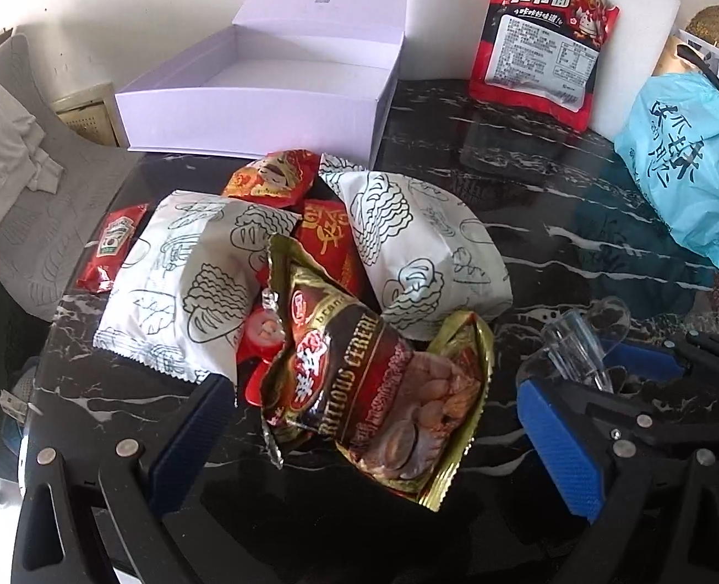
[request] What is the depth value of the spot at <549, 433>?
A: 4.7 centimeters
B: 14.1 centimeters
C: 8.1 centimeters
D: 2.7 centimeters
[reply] C: 8.1 centimeters
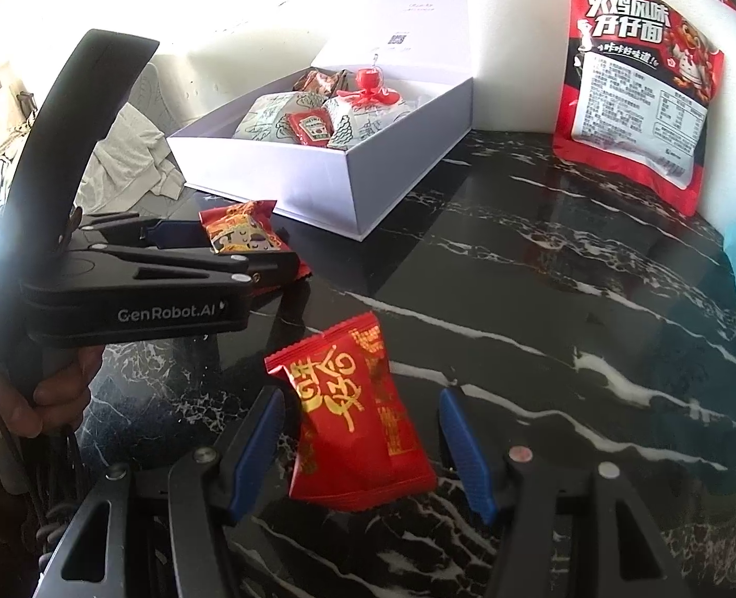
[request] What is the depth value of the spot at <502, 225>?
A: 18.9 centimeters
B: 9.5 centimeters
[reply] A: 18.9 centimeters
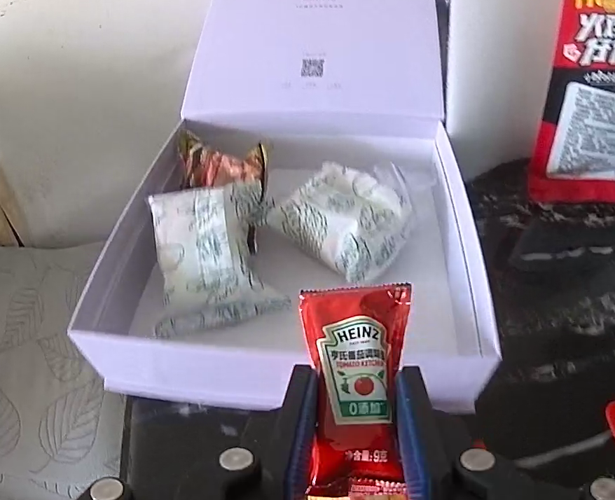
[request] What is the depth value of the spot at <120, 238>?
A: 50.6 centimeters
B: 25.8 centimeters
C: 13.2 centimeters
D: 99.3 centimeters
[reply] B: 25.8 centimeters
